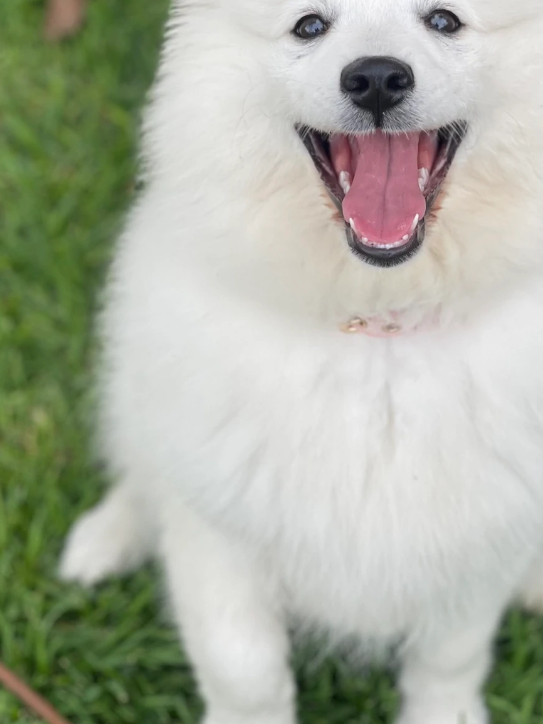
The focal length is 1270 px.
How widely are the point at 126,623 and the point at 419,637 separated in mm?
840

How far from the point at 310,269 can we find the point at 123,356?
57cm

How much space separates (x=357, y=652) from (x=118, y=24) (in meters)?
2.30

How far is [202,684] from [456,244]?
1.20 meters

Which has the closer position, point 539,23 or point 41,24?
point 539,23

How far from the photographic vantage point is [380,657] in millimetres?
2906

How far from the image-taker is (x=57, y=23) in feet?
13.8

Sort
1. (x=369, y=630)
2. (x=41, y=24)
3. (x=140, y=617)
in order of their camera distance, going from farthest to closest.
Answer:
1. (x=41, y=24)
2. (x=140, y=617)
3. (x=369, y=630)

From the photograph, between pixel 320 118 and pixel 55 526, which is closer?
pixel 320 118

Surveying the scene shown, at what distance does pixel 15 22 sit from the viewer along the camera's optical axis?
4.18m

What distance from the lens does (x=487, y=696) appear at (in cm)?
306

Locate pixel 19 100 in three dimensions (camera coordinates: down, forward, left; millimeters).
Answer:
(-836, 4089, 803)

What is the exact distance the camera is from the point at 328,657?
3136 mm

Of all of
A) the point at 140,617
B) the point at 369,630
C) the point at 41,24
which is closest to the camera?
the point at 369,630

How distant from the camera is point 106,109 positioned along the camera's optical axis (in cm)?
404

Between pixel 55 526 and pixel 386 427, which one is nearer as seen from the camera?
pixel 386 427

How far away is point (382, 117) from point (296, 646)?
1482 mm

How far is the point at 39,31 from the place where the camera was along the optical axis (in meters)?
4.24

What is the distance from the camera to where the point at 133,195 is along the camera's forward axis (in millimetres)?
3254

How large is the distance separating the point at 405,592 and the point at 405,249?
746mm

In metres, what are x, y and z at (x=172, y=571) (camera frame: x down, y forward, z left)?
(0.44, 2.70, 0.21)

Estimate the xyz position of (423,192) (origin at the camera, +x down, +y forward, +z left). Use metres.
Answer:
(-0.29, 2.15, -0.26)

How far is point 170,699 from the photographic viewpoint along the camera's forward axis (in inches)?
121
